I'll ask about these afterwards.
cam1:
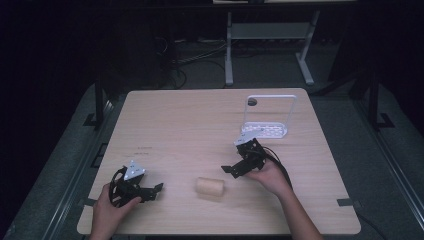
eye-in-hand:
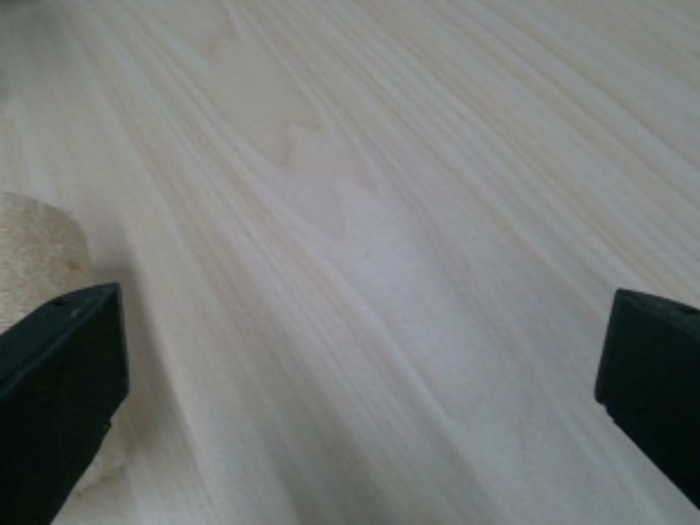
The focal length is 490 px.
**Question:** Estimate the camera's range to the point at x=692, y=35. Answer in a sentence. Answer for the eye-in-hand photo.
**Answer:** Its depth is about 236 mm.

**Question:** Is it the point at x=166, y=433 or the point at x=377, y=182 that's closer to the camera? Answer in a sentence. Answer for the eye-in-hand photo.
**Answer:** The point at x=166, y=433 is closer to the camera.

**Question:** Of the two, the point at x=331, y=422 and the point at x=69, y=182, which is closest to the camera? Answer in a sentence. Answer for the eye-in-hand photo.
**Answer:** It looks like the point at x=331, y=422 is nearer.

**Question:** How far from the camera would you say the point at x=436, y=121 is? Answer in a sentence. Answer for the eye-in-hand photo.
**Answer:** Its depth is about 207 mm.

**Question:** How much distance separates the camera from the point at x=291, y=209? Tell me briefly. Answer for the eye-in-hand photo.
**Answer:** About 183 mm.

